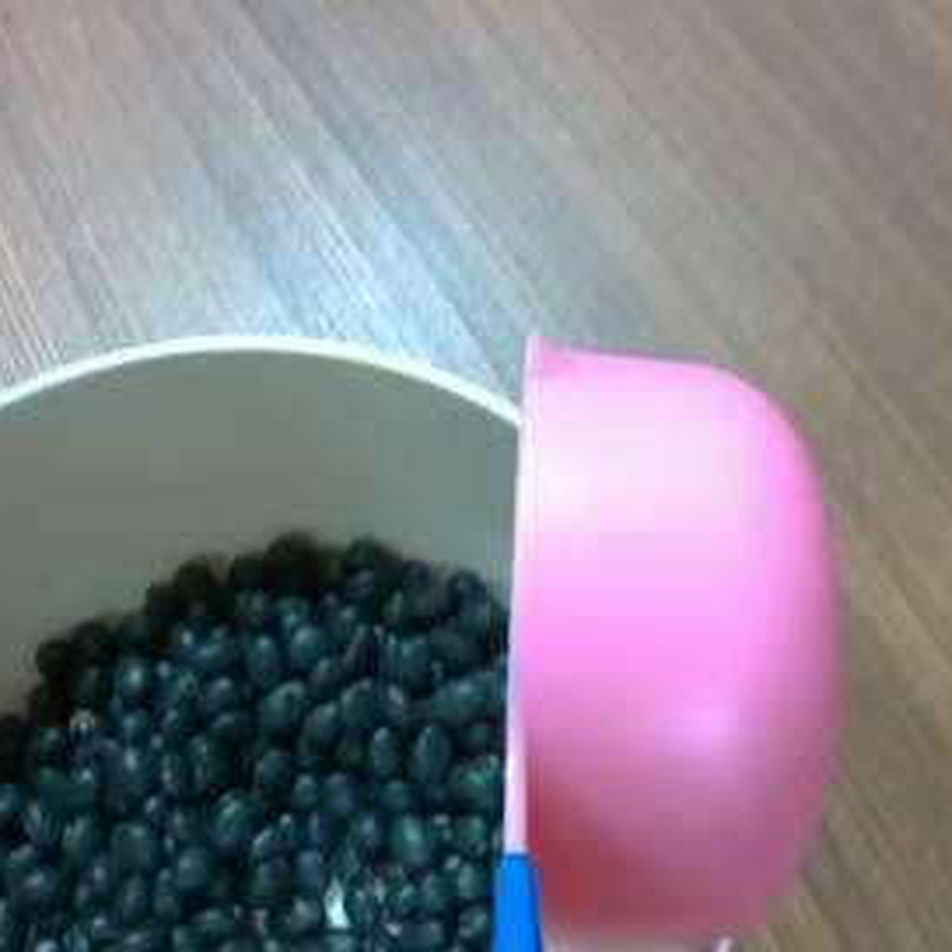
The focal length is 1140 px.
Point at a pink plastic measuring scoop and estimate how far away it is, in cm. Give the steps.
Position in the image: (670, 544)
Endpoints: (511, 645), (833, 651)
Size in the image = √((833 - 511)² + (651 - 645)²) = 322 px
True size ≈ 3.6 cm
Depth = focal length · true size / size in the image = 1140 · 3.6 / 322 = 12.7 cm
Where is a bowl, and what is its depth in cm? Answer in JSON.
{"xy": [187, 449], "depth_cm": 22.7}
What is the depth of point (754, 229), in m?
0.35
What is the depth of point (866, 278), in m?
0.34
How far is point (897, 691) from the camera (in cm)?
29.4
